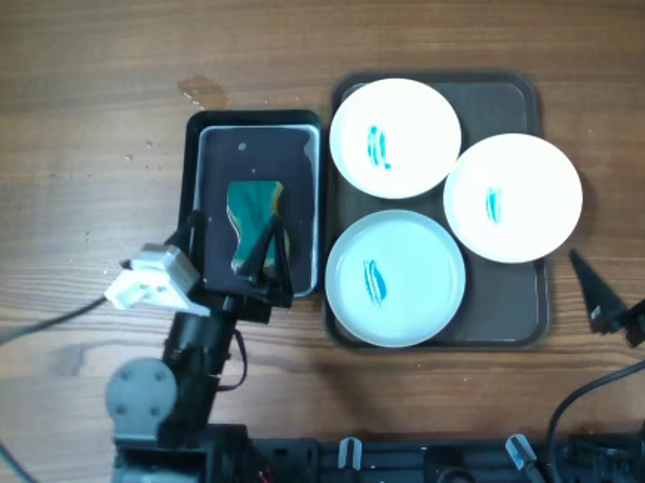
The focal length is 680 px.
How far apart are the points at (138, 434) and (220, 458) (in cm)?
11.3
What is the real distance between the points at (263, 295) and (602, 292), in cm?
30.1
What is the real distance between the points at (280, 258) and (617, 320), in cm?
31.5
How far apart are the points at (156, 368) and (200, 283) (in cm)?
11.5
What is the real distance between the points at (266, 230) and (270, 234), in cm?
0.6
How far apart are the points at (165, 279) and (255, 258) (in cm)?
9.7
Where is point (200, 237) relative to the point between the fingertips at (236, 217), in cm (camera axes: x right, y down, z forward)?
-4.3, 2.2, 2.3
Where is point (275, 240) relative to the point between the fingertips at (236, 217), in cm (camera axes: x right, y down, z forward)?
4.4, 2.3, -2.4
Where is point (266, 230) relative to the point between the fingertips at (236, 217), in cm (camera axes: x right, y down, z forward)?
3.8, 1.3, -3.9
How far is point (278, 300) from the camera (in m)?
0.634
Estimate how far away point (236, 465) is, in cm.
69.1
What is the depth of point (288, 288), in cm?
65.2
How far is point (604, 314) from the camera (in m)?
0.570
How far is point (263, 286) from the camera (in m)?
0.613
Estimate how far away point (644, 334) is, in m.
0.567
